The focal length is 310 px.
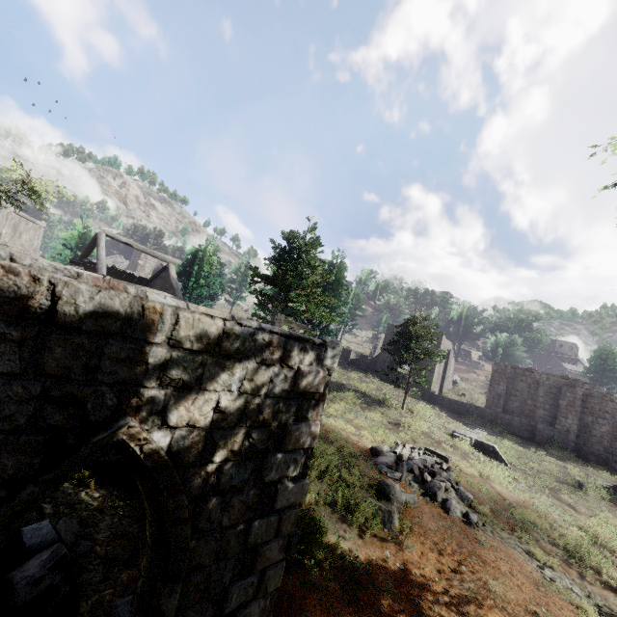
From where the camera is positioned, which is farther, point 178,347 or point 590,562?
point 590,562

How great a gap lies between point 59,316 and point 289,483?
3.73 metres

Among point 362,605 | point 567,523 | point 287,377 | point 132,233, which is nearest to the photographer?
point 287,377

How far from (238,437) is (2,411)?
7.45ft

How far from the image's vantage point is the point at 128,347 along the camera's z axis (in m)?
2.85

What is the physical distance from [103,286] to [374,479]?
37.1 feet

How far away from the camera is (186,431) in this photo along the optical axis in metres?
3.36

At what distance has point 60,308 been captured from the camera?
246 cm

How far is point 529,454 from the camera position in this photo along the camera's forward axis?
22.0m

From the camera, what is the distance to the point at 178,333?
3.18 metres

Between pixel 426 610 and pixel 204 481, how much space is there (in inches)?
255

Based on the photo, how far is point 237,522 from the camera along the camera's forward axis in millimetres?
4000

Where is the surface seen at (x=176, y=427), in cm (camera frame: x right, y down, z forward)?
(-140, 126, 327)

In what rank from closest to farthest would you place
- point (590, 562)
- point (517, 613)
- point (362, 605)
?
point (362, 605) < point (517, 613) < point (590, 562)

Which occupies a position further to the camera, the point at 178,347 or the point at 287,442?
the point at 287,442

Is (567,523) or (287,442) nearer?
(287,442)

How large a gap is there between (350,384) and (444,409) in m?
9.67

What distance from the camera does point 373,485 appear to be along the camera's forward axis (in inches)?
412

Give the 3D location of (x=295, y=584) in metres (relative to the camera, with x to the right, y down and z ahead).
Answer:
(-0.25, 5.28, 5.89)

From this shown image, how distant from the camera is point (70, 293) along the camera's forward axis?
98.6 inches

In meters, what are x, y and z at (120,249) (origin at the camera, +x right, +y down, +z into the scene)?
(-46.31, -14.64, 76.19)

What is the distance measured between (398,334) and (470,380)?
1190 inches

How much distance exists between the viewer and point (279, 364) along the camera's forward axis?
13.9 ft
